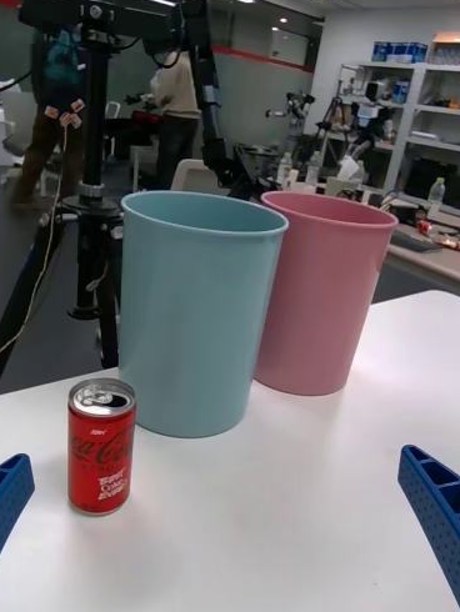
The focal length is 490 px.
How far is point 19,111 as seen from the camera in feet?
17.99

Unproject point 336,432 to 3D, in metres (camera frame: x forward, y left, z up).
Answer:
(0.545, -0.119, -0.142)

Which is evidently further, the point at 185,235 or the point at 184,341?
the point at 184,341

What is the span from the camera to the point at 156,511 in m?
0.40

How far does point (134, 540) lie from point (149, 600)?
0.178 feet

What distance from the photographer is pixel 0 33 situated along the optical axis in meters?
6.01

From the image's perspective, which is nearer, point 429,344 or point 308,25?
point 429,344

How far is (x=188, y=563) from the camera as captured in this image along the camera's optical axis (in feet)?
1.16

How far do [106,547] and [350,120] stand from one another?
730.9 cm

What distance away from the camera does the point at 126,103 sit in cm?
579.4

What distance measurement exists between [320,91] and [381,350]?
27.097 ft

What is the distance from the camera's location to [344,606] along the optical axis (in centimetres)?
33.7

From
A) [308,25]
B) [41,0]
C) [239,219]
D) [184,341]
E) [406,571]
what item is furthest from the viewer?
[308,25]

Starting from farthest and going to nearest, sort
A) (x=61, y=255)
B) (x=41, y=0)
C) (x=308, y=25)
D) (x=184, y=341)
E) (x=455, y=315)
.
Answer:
(x=308, y=25) > (x=61, y=255) > (x=455, y=315) > (x=41, y=0) > (x=184, y=341)

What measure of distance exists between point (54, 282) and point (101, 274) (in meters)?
2.33

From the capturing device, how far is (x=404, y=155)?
294.77 inches

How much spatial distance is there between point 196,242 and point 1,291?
267.9 centimetres

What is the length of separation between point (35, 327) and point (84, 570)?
7.598 feet

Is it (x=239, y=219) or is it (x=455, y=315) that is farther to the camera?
(x=455, y=315)

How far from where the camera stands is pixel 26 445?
17.98 inches

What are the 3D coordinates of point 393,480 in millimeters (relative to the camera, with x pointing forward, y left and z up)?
(477, -160, -171)

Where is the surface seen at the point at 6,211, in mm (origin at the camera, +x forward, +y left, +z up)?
(4293, 1962, 828)

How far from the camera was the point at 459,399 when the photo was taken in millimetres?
655
